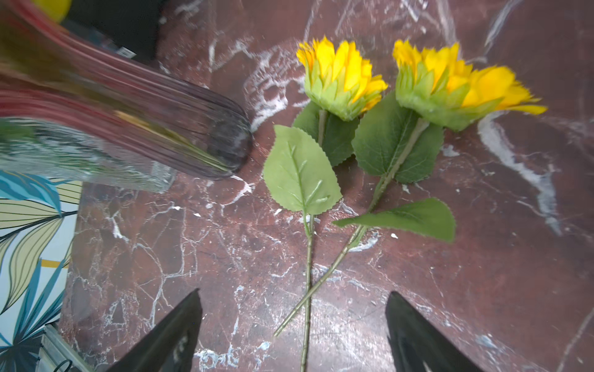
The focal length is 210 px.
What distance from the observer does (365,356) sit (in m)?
0.185

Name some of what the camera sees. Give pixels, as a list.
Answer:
- brown glass vase (193, 128)

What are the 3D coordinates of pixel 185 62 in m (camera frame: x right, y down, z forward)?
(-0.195, -0.206, 0.382)

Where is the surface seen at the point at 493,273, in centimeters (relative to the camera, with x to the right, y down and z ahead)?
(14.8, 6.2, 15.2)

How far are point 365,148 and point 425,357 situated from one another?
139mm

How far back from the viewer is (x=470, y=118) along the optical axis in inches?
5.31

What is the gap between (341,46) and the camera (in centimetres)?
15.3

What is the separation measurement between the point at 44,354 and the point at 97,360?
0.293m

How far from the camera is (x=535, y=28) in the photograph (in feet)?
0.516

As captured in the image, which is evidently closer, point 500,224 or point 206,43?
point 500,224

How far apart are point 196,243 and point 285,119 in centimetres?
21.2

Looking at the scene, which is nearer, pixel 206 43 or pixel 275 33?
pixel 275 33

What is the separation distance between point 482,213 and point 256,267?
0.223m

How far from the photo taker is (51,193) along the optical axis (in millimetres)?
557

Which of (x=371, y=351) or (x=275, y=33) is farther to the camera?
(x=275, y=33)

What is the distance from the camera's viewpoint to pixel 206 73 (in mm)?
346

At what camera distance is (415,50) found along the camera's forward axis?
0.144 meters

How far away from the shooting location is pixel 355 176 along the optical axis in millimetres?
208
